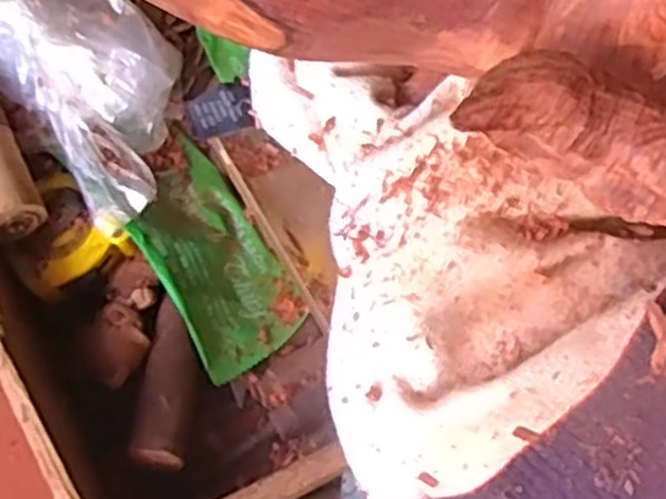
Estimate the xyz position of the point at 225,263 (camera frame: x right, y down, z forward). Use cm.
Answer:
(-5.2, 0.7, 39.4)

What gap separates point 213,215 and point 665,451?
0.229 metres

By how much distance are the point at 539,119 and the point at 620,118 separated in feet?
0.077

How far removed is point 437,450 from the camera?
0.861 ft

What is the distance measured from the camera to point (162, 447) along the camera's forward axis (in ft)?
1.113

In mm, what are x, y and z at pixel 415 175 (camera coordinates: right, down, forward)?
(27, -24, 269)

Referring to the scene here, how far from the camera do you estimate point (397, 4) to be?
0.685ft

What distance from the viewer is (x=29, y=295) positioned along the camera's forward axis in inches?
14.69

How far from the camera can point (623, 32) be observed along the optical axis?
8.18 inches

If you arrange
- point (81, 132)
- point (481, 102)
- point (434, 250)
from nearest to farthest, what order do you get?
point (481, 102) → point (434, 250) → point (81, 132)

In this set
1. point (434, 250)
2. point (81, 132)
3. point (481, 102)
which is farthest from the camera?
point (81, 132)

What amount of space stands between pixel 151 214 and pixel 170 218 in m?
0.012

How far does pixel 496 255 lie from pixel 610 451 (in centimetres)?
7.1

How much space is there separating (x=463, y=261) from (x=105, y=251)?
18.6 centimetres

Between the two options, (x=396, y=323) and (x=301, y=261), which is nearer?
(x=396, y=323)

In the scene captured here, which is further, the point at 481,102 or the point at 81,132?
the point at 81,132

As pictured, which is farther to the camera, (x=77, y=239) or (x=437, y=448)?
(x=77, y=239)

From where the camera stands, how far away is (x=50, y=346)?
0.374 m

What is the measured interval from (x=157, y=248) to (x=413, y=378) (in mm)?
158

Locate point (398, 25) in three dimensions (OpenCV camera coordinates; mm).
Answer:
(17, -58, 215)

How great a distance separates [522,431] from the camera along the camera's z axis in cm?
25.8

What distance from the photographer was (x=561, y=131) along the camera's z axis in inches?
7.20

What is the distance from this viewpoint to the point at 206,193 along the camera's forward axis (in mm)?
405
